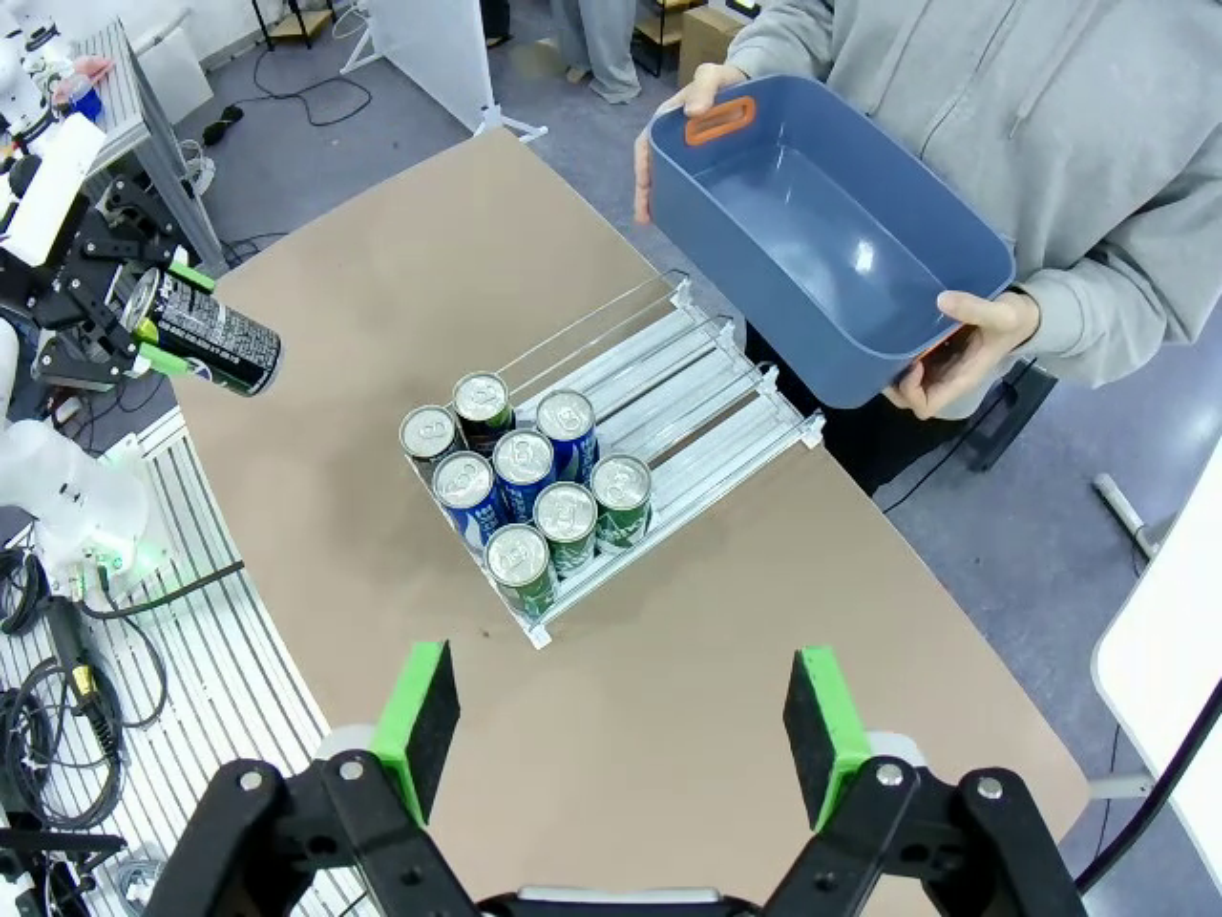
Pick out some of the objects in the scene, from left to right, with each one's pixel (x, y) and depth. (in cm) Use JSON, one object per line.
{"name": "blue soda can", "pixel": [464, 482], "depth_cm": 56.4}
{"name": "green soda can", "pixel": [516, 556], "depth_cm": 54.0}
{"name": "blue soda can", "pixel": [524, 467], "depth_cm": 56.9}
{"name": "blue soda can", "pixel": [566, 417], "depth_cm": 58.9}
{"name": "green soda can", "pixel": [566, 512], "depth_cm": 55.4}
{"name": "green soda can", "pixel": [621, 484], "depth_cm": 56.5}
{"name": "white metal rack", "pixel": [667, 383], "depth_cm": 75.8}
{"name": "cardboard box", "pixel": [707, 33], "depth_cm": 190.2}

